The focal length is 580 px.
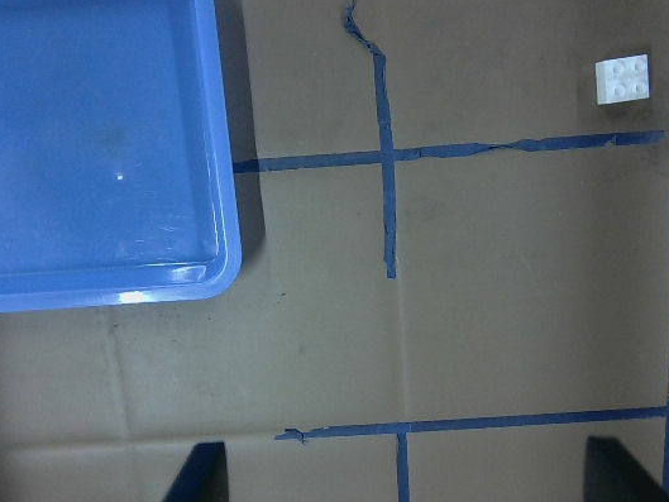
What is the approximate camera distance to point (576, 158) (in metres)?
0.46

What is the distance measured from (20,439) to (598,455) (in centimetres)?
54.8

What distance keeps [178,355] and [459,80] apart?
1.080 feet

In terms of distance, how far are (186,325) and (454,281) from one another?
231 millimetres

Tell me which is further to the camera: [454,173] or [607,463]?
[454,173]

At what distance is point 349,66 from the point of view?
450 mm

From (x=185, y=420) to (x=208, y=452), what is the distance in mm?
417

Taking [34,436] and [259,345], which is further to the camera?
[34,436]

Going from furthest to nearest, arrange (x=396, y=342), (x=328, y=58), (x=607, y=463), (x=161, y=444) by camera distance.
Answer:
(x=161, y=444)
(x=396, y=342)
(x=328, y=58)
(x=607, y=463)

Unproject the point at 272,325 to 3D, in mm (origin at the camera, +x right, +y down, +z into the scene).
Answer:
(-53, 64, 504)

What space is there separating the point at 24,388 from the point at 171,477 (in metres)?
0.15

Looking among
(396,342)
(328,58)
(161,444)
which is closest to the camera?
(328,58)

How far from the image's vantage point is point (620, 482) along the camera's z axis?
12.4 centimetres

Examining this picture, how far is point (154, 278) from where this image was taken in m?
0.49

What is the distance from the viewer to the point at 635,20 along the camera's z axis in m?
0.43

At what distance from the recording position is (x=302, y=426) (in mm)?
525

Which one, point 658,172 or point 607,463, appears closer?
point 607,463

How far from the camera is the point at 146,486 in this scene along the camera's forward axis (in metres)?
0.55

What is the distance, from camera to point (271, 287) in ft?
1.63

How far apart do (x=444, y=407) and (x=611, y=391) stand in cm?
14.6

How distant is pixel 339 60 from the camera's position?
449 millimetres

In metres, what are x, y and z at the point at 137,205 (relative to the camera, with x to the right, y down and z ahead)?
(-0.161, -0.037, 0.487)

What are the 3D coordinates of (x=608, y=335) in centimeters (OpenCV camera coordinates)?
(23.4, 7.2, 48.9)
